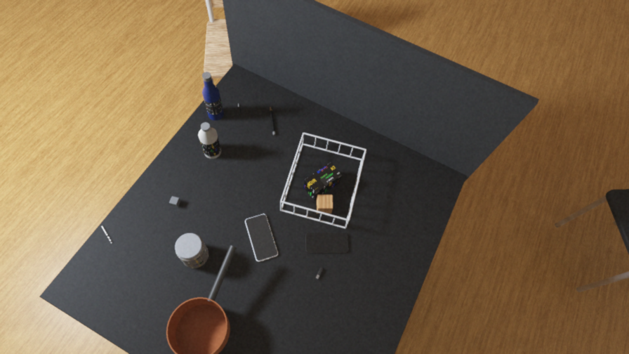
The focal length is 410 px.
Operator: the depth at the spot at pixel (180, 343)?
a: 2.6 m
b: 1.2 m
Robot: b
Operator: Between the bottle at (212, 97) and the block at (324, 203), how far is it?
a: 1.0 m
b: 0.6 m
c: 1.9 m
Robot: b
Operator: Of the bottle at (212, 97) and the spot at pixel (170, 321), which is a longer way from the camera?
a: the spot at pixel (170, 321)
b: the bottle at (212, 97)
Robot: b
